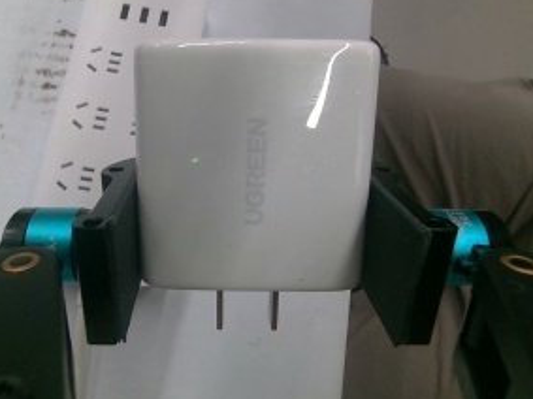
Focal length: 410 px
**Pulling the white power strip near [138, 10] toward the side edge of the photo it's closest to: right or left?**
left

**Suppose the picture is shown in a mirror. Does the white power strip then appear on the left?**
no

